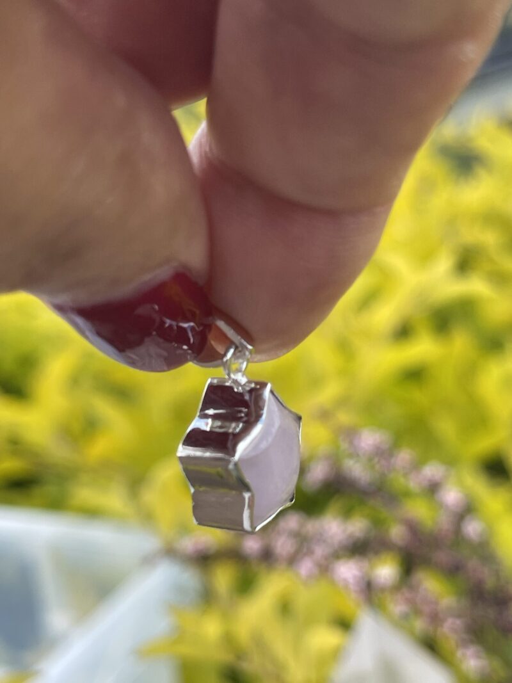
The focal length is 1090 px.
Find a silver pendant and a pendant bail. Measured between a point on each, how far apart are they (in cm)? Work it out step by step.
Silver pendant: at (241, 448), depth: about 9.2 cm
Pendant bail: at (235, 357), depth: about 10.4 cm
Gap in the image plane: about 0.7 cm
Depth gap = 10.4 - 9.2 = 1.2 cm
Distance = sqrt(gap in the image plane^2 + depth gap^2) = sqrt(0.7^2 + 1.2^2) = 1.4 cm
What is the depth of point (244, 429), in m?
0.09
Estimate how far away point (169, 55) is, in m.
0.10
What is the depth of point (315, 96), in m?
0.09
